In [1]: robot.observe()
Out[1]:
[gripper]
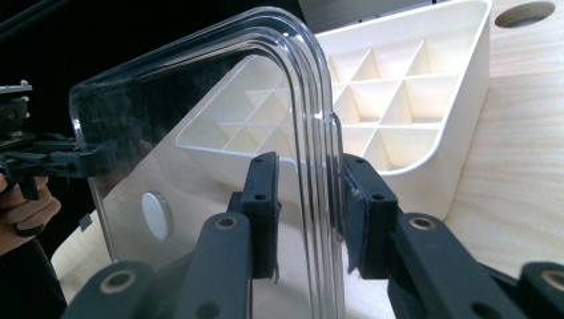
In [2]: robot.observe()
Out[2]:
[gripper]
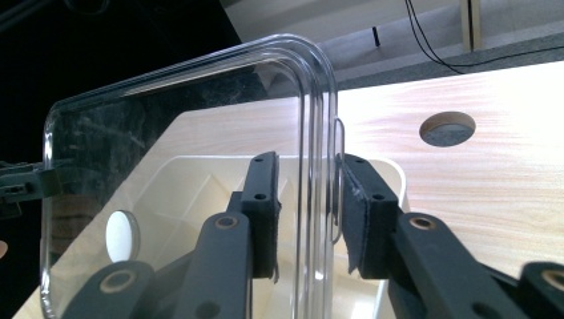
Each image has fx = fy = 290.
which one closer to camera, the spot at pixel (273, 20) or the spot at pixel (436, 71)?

spot at pixel (436, 71)

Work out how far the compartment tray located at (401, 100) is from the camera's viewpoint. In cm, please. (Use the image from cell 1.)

25.9

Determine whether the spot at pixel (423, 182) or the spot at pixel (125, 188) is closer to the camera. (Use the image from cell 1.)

spot at pixel (423, 182)

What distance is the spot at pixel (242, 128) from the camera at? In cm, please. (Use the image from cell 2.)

17.7

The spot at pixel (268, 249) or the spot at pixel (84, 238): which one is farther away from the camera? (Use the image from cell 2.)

spot at pixel (84, 238)

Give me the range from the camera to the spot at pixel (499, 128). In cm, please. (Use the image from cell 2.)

26.2

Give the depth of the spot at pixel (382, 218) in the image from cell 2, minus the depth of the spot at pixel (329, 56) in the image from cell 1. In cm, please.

-28.7

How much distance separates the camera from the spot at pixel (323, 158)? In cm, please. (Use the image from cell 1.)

9.4

